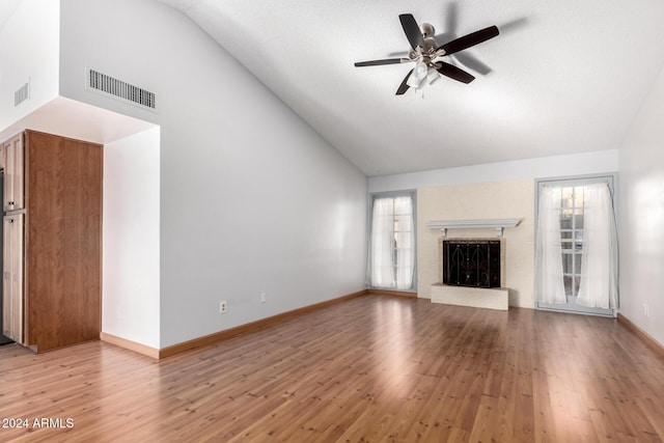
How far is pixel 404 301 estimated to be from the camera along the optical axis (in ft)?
21.2

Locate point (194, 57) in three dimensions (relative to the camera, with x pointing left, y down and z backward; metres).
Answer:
(1.59, -1.89, -3.88)

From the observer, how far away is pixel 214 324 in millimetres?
3969

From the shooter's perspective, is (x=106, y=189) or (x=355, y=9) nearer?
(x=355, y=9)

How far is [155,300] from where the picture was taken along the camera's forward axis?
349 centimetres

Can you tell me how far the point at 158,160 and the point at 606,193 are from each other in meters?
6.25

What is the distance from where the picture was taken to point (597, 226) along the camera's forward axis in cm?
516

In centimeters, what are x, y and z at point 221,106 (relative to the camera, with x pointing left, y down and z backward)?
(137, -143, -417)

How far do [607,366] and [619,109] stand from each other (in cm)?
311

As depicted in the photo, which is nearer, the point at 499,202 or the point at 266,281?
the point at 266,281

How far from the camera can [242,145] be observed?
14.5 ft

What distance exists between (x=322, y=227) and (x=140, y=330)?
124 inches

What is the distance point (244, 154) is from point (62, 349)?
3024mm

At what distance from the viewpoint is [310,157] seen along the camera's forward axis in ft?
18.7

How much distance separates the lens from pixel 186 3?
362cm

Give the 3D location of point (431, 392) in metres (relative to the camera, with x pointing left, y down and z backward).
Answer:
(-0.79, 1.36, -2.67)

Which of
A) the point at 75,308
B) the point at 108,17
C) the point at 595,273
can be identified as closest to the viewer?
the point at 108,17

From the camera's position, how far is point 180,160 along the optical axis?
3.69 metres

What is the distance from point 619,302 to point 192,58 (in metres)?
6.73

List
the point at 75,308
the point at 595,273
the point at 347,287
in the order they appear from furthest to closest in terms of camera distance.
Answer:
the point at 347,287 > the point at 595,273 > the point at 75,308

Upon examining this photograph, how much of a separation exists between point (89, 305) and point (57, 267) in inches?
22.7

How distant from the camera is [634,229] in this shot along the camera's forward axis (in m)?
4.29

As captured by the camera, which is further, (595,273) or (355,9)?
(595,273)
